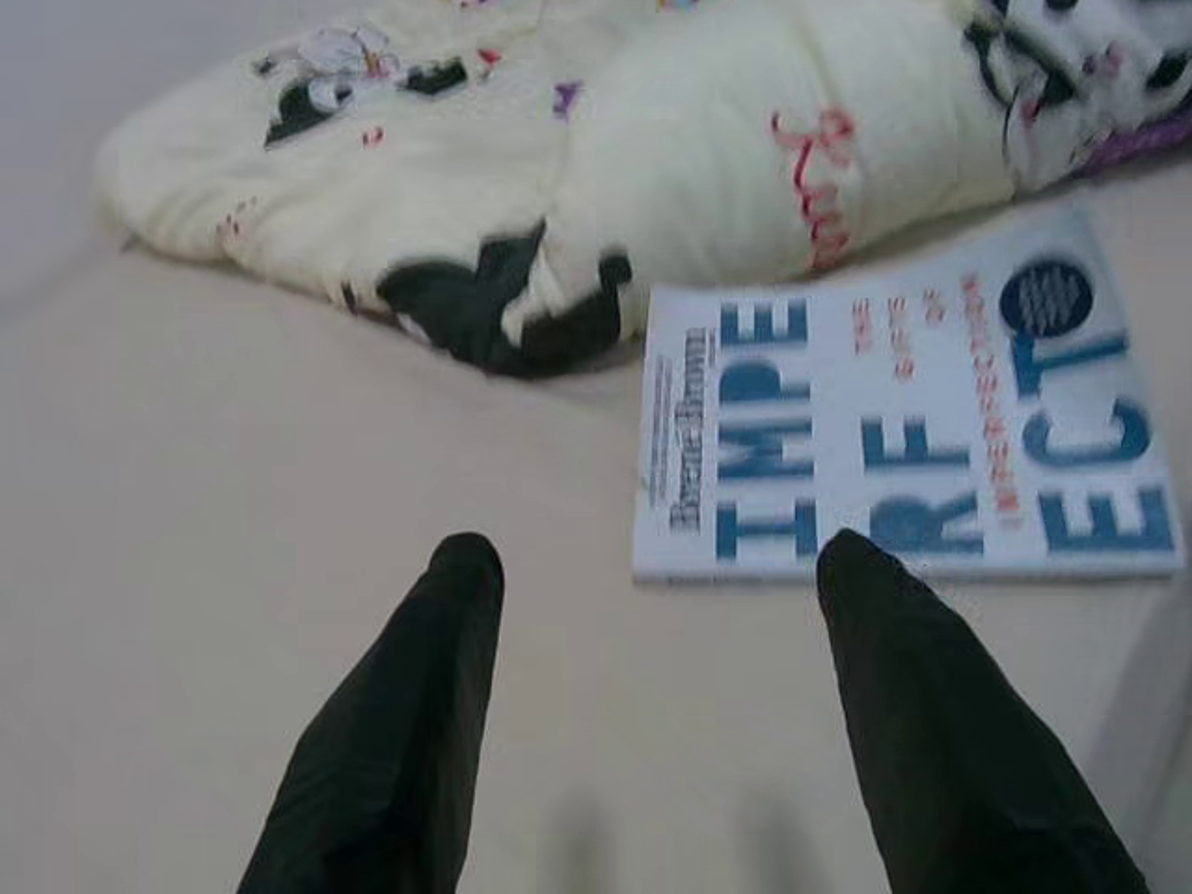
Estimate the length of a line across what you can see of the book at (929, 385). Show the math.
Physical size ≈ 19.5 cm
Endpoints: (643, 388), (1144, 384)
Size in the image = √((1144 − 643)² + (388 − 384)²) = 501 px
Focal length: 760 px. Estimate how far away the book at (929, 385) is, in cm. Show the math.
Depth = focal length × physical size ÷ size in the image = 760 × 19.5 ÷ 501 = 29.6 cm
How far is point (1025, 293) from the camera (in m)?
0.308
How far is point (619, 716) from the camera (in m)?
0.279
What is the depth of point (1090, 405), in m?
0.291
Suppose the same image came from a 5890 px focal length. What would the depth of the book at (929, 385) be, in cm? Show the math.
Depth = focal length × physical size ÷ size in the image = 5890 × 19.5 ÷ 501 = 229.3 cm
